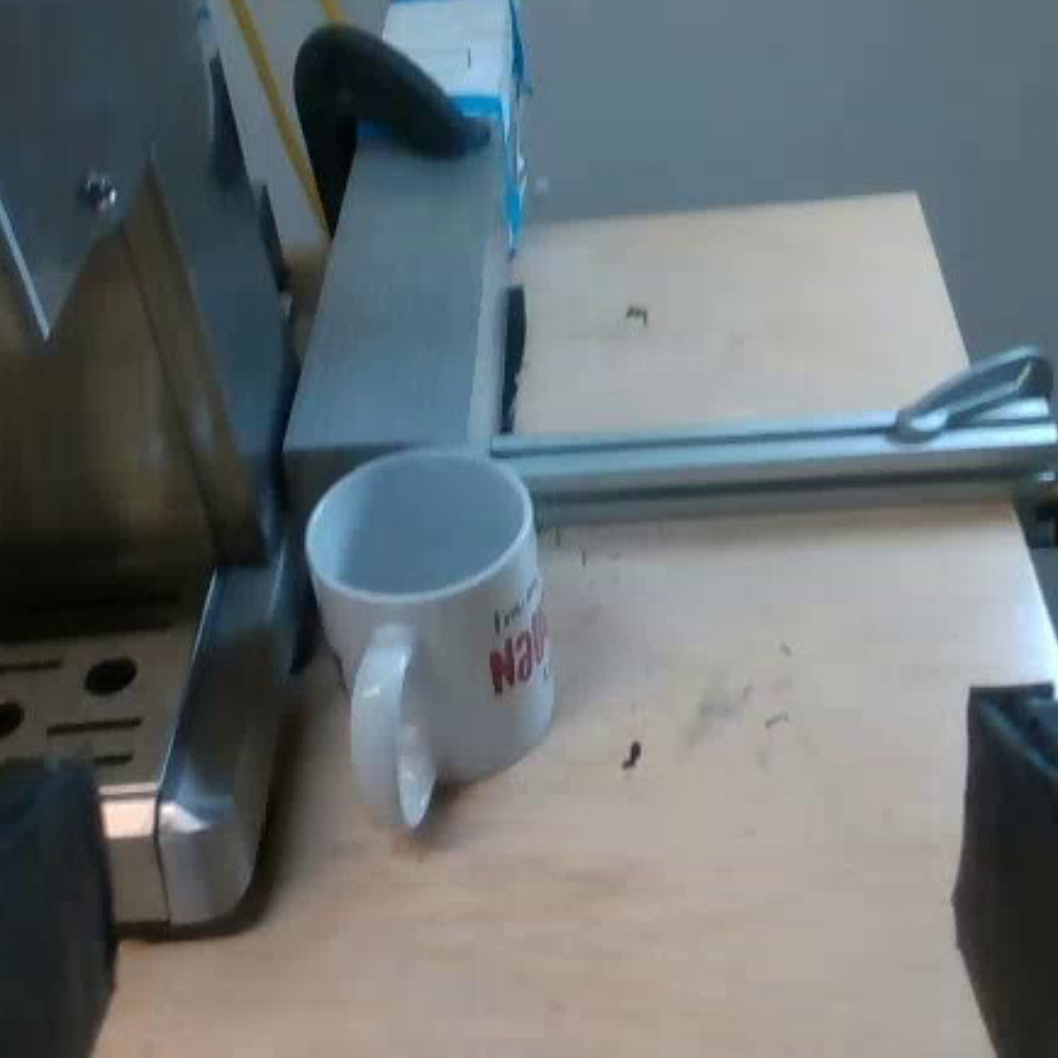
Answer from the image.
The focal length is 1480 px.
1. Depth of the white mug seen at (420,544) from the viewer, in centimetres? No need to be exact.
Estimated at 57 centimetres.
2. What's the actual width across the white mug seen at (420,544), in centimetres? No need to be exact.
About 7 centimetres.
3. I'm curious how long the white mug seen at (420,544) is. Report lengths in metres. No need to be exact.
It comes to about 0.12 metres.
